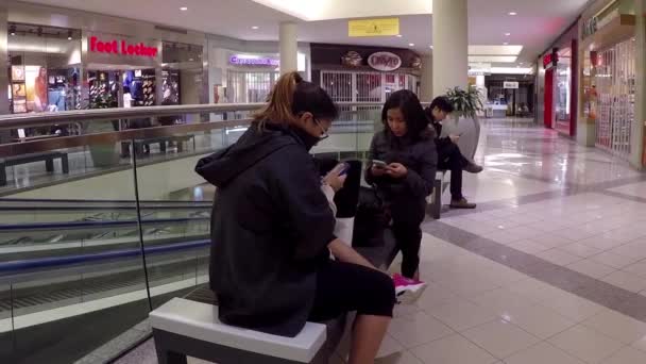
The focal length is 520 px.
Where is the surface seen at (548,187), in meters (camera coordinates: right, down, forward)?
(3.03, 0.08, 7.04)

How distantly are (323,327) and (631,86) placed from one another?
10638 mm

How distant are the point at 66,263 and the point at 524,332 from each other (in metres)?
2.64

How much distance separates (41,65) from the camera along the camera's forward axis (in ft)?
35.0

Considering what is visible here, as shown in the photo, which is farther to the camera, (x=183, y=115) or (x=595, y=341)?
(x=183, y=115)

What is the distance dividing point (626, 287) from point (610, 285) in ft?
0.30

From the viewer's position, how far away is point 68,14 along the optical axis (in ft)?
34.1

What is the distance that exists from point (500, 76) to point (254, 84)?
2887cm

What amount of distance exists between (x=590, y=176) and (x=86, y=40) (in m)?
10.1

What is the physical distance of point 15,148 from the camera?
1.88m

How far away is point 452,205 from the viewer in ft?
19.0

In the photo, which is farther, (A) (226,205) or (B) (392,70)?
(B) (392,70)

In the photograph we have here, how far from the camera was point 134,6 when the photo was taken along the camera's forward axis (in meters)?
10.4

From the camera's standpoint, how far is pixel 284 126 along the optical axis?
5.38 feet

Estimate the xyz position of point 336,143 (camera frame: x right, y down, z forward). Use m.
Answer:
(0.14, -0.42, 5.70)

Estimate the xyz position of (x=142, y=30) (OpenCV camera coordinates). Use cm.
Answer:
(-428, -360, 1245)

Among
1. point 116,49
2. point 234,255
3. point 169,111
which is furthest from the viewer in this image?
point 116,49

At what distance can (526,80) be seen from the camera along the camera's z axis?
42375mm

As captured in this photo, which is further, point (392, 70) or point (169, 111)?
point (392, 70)

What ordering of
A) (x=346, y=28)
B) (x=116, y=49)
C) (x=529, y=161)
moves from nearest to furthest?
(x=529, y=161)
(x=116, y=49)
(x=346, y=28)

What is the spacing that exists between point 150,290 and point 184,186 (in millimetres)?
1236

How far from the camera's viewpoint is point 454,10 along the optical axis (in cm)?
809

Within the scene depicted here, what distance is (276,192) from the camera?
4.93 feet
